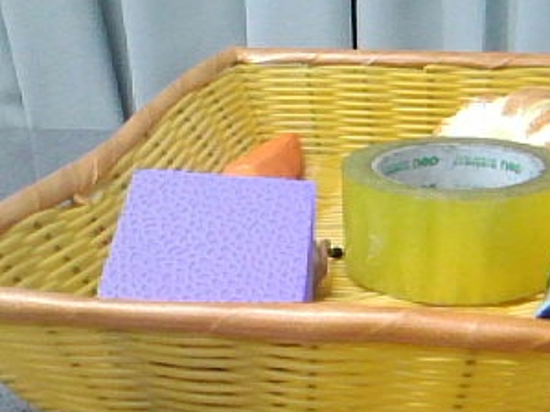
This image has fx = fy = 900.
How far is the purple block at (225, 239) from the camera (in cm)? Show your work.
True size ≈ 6.1 cm
Endpoints: (114, 232), (313, 245)
Apparent size = sqrt((313 - 114)^2 + (245 - 232)^2) = 199 px
Distance from the camera = focal length * true size / apparent size = 900 * 6.1 / 199 = 27.6 cm
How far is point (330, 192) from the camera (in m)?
0.546
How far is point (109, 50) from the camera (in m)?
0.754
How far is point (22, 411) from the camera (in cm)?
33.4
